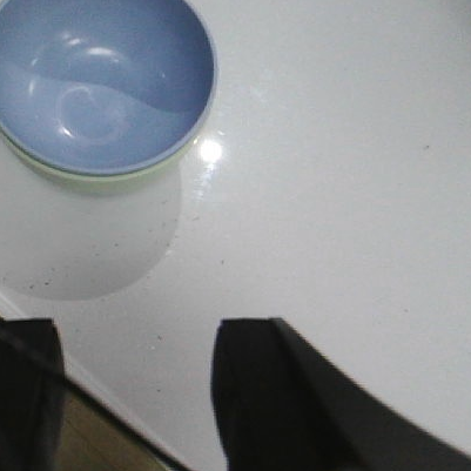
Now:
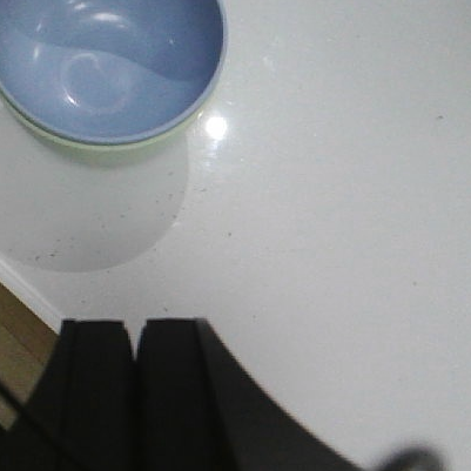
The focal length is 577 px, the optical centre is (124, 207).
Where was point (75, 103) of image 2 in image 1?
[70, 135]
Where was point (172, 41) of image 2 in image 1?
[164, 74]
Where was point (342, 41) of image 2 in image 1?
[330, 73]
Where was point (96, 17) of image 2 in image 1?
[91, 51]
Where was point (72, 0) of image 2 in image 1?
[67, 35]
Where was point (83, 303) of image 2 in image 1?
[78, 332]
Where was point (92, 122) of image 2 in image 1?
[86, 153]
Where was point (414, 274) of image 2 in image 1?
[403, 302]
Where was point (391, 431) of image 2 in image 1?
hidden
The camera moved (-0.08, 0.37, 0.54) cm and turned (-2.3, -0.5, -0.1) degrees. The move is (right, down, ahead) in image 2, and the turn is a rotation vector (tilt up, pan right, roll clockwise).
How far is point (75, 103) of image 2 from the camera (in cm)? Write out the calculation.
Same point in image 1: (70, 135)
Lens distortion: small
With the camera's turn undone = (70, 135) rotated by (2.3, 0.5, 0.1) degrees = (75, 111)
Disparity in y = 111 − 103 = 8 px, too small to triangulate
Estimated depth ≈ 36.6 cm
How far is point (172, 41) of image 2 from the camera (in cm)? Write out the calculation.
Same point in image 1: (164, 74)
Lens distortion: small
With the camera's turn undone = (164, 74) rotated by (2.3, 0.5, 0.1) degrees = (170, 49)
Disparity in y = 49 − 41 = 8 px, too small to triangulate
Estimated depth ≈ 36.5 cm
